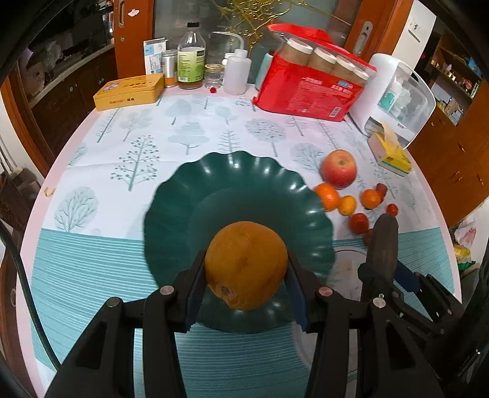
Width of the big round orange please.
0.048 m

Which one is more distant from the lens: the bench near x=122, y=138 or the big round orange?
the bench

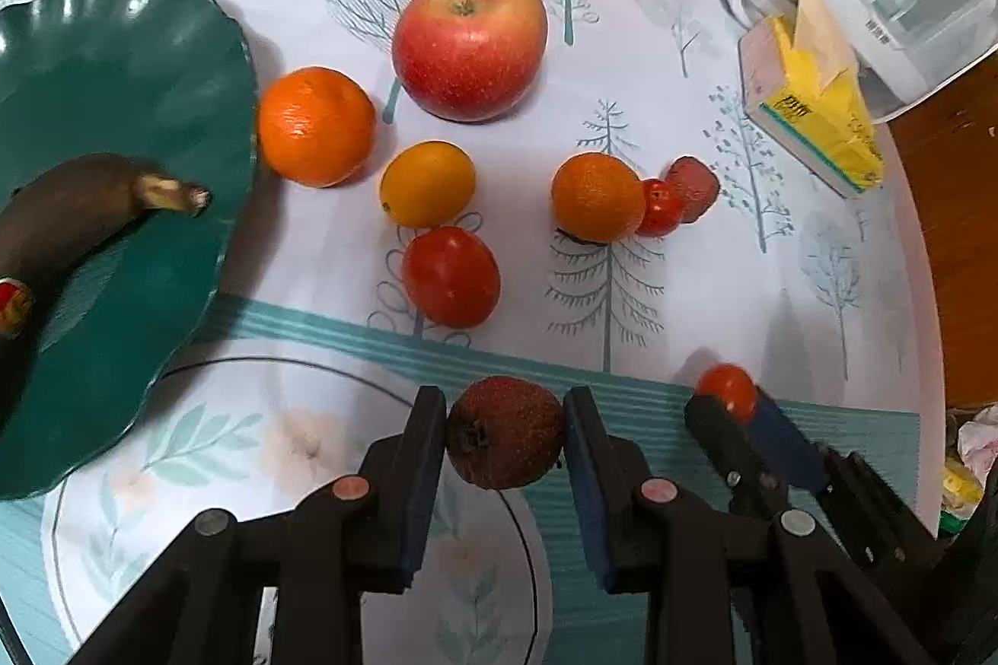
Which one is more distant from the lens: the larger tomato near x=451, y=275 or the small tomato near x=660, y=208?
the small tomato

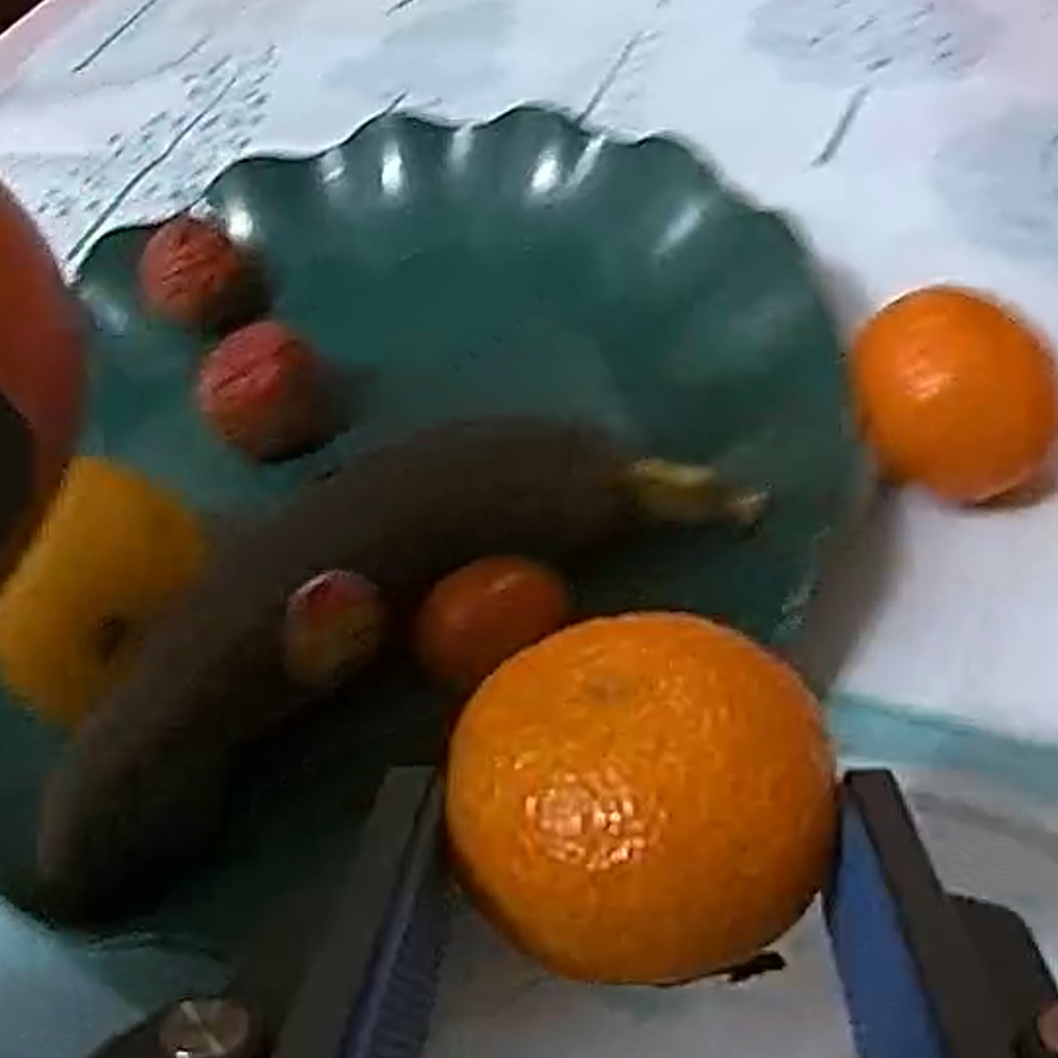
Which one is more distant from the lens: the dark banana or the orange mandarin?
the dark banana

